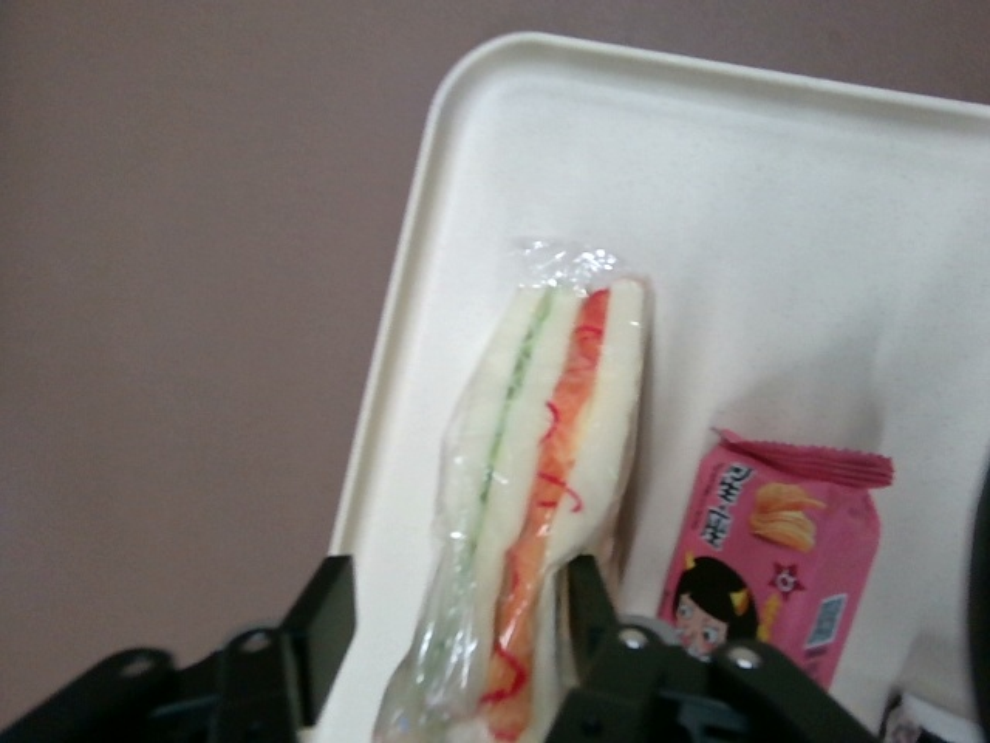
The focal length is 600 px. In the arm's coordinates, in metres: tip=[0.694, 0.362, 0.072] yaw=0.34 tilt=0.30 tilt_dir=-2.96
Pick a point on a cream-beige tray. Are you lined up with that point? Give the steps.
Cream-beige tray: at (743, 232)
Where the gripper would land: (464, 577)
Error right in the picture ≈ 0.073 m
Error up in the picture ≈ 0.094 m
Picture right, in the arm's axes = (cos(yaw), sin(yaw)) = (cos(0.34), sin(0.34)) = (0.943, 0.333)
Picture up, in the arm's axes = (-sin(yaw), cos(yaw)) = (-0.333, 0.943)
Move = error right · picture right + error up · picture up = 0.073 · (0.943, 0.333) + 0.094 · (-0.333, 0.943) = (0.038, 0.113) m
Goal = tip + move = (0.694, 0.362) + (0.038, 0.113) = (0.732, 0.475) m
Distance to move = √(0.038² + 0.113²) = 0.119 m
Lined up (within 0.02 m)? 0.119 ≥ 0.02, so no
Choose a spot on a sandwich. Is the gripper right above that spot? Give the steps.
Sandwich: at (540, 465)
Where the gripper would land: (464, 577)
Error right in the picture ≈ 0.017 m
Error up in the picture ≈ 0.028 m
Picture right, in the arm's axes = (cos(yaw), sin(yaw)) = (cos(0.34), sin(0.34)) = (0.943, 0.333)
Picture up, in the arm's axes = (-sin(yaw), cos(yaw)) = (-0.333, 0.943)
Move = error right · picture right + error up · picture up = 0.017 · (0.943, 0.333) + 0.028 · (-0.333, 0.943) = (0.007, 0.032) m
Goal = tip + move = (0.694, 0.362) + (0.007, 0.032) = (0.701, 0.394) m
Distance to move = √(0.007² + 0.032²) = 0.033 m
Lined up (within 0.02 m)? 0.033 ≥ 0.02, so no
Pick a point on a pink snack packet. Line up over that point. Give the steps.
Pink snack packet: at (781, 558)
Where the gripper would land: (464, 577)
Error right in the picture ≈ 0.080 m
Error up in the picture ≈ 0.000 m
Picture right, in the arm's axes = (cos(yaw), sin(yaw)) = (cos(0.34), sin(0.34)) = (0.943, 0.333)
Picture up, in the arm's axes = (-sin(yaw), cos(yaw)) = (-0.333, 0.943)
Move = error right · picture right + error up · picture up = 0.080 · (0.943, 0.333) + 0.000 · (-0.333, 0.943) = (0.075, 0.027) m
Goal = tip + move = (0.694, 0.362) + (0.075, 0.027) = (0.769, 0.389) m
Distance to move = √(0.075² + 0.027²) = 0.080 m
Lined up already (within 0.02 m)? 0.080 ≥ 0.02, so no
